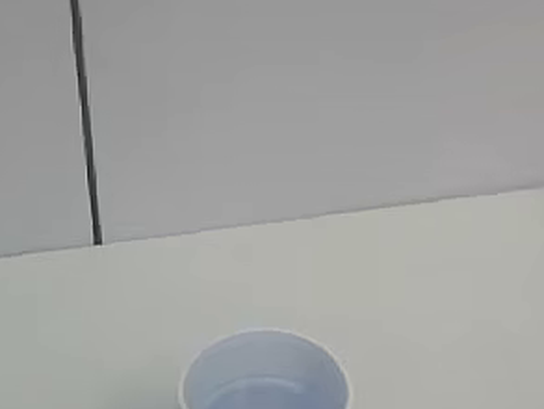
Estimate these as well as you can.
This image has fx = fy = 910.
Find the distance between the point at (10, 95) and the point at (481, 316).
A: 288.2 cm B: 64.3 cm C: 30.3 cm D: 136.1 cm
-> C
I'd like to know the distance between the point at (322, 382) and the point at (2, 391).
A: 76.3 cm B: 18.9 cm C: 37.9 cm D: 9.4 cm
-> B
Pick the farther one: the point at (262, 173) or the point at (457, 374).
A: the point at (457, 374) B: the point at (262, 173)
-> B
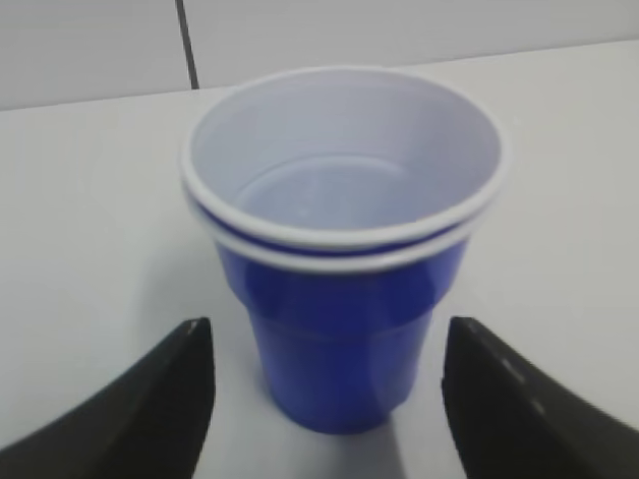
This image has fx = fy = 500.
Find the distance between the point at (386, 427) and the point at (608, 68).
A: 30.8 cm B: 3.4 cm C: 7.1 cm D: 14.8 cm
-> A
I'd like to know the distance between the point at (16, 77) and the point at (287, 440).
A: 62.8 cm B: 29.4 cm
-> B
Pick the farther one: the point at (386, 427) or the point at (16, 77).
A: the point at (16, 77) B: the point at (386, 427)
-> A
